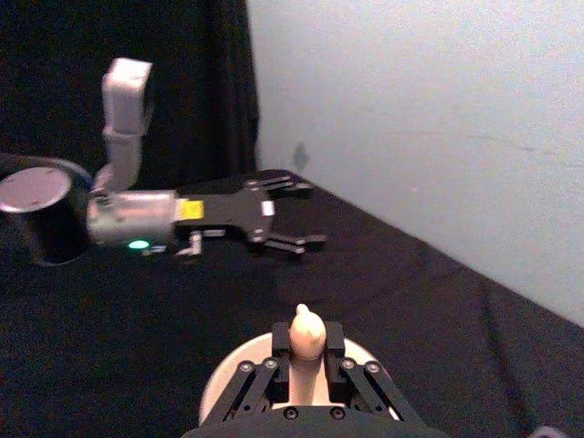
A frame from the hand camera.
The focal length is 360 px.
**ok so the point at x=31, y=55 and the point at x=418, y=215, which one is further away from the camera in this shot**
The more distant is the point at x=31, y=55.

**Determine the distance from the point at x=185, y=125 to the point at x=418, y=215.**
approx 63.9 centimeters

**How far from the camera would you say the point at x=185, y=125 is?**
About 92.5 centimeters from the camera.

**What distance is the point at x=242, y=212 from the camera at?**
The depth is 36.2 centimeters.

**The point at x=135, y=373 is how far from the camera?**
About 33.7 centimeters.

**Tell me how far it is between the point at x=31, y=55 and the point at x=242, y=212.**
roughly 68.1 centimeters

